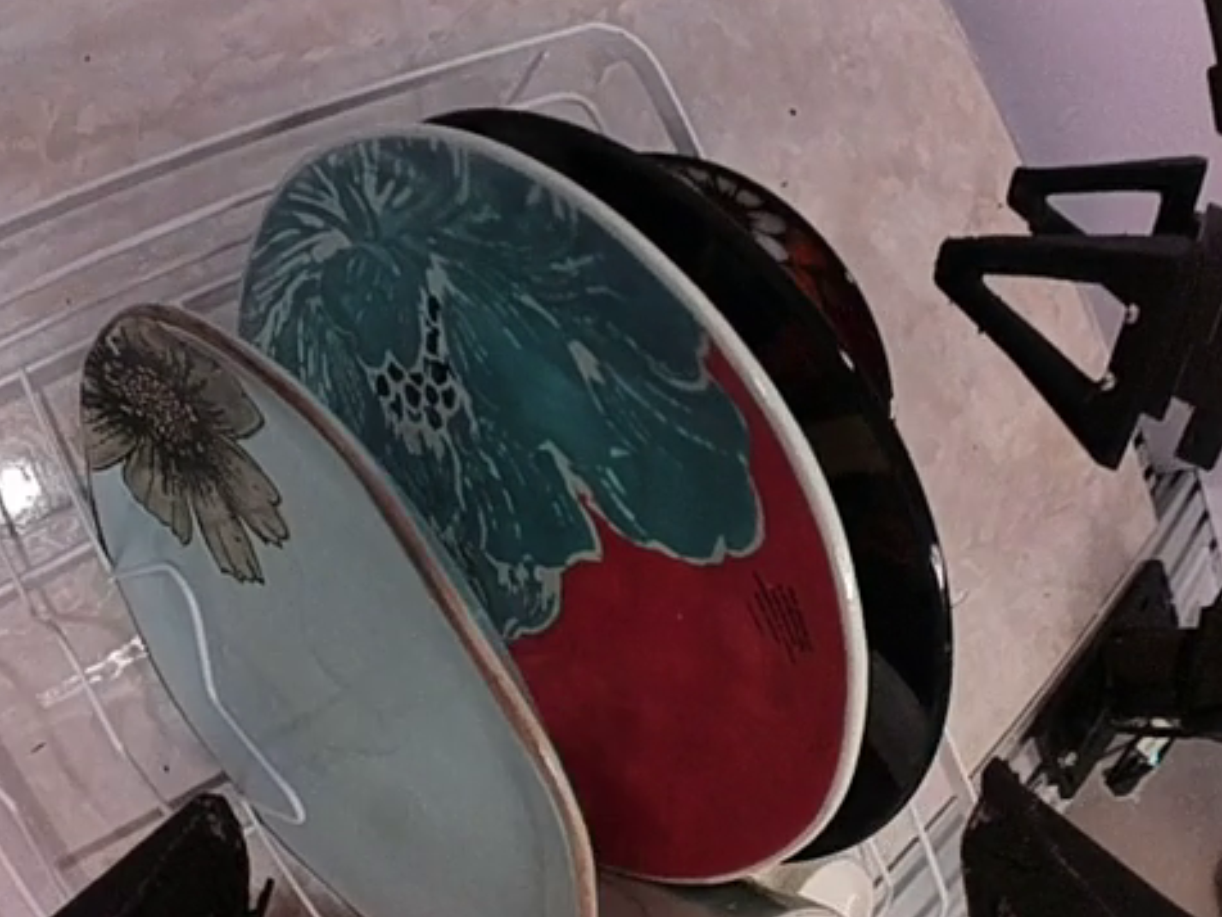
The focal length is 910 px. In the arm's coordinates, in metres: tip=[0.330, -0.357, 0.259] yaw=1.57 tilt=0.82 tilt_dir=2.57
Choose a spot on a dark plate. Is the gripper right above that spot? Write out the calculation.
Dark plate: at (851, 430)
Spot straight below the gripper: (259, 665)
Error right in the picture: about 0.062 m
Error up in the picture: about 0.055 m
Picture right, in the arm's axes = (cos(yaw), sin(yaw)) = (cos(1.57), sin(1.57)) = (0.001, 1.000)
Picture up, in the arm's axes = (-sin(yaw), cos(yaw)) = (-1.000, 0.001)
Move = error right * picture right + error up * picture up = 0.062 * (0.001, 1.000) + 0.055 * (-1.000, 0.001) = (-0.055, 0.062) m
Target = tip + move = (0.330, -0.357) + (-0.055, 0.062) = (0.275, -0.295) m
Length of the move = sqrt((-0.055)^2 + 0.062^2) = 0.083 m
Lined up (within 0.02 m)? 0.083 >= 0.02, so no
